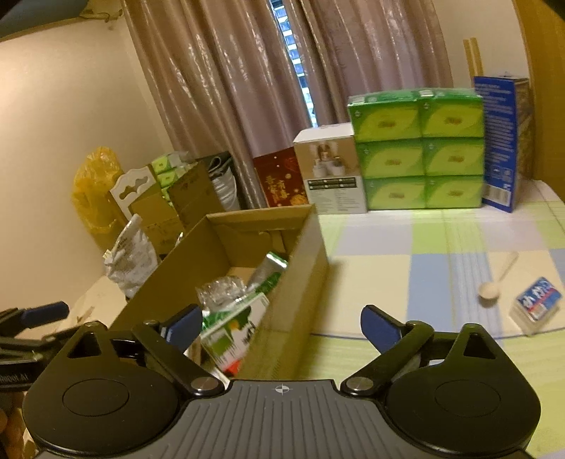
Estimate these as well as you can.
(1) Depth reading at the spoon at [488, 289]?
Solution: From where the picture was taken, the spoon at [488, 289] is about 11.6 inches away.
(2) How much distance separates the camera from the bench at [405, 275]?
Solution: The bench at [405, 275] is at a depth of 15.1 inches.
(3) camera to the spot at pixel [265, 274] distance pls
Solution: Seen from the camera, the spot at pixel [265, 274] lies at a depth of 16.6 inches.
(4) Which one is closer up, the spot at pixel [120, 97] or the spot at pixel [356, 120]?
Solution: In the depth comparison of the spot at pixel [120, 97] and the spot at pixel [356, 120], the closer one is the spot at pixel [356, 120].
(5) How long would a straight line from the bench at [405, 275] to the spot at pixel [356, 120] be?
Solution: The real-world distance between the bench at [405, 275] and the spot at pixel [356, 120] is approximately 11.4 inches.
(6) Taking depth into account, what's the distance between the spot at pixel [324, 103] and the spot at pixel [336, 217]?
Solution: The actual distance between the spot at pixel [324, 103] and the spot at pixel [336, 217] is close to 37.0 inches.
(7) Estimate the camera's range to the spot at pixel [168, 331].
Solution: The distance from the camera to the spot at pixel [168, 331] is 3.7 inches.
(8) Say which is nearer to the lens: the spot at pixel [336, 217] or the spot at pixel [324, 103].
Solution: Of the two, the spot at pixel [336, 217] and the spot at pixel [324, 103], the one nearest the camera is the spot at pixel [336, 217].
